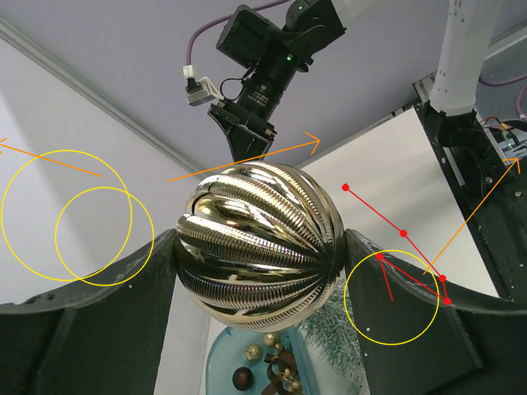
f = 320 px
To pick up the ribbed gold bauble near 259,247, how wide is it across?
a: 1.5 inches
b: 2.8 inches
b: 2.8 inches
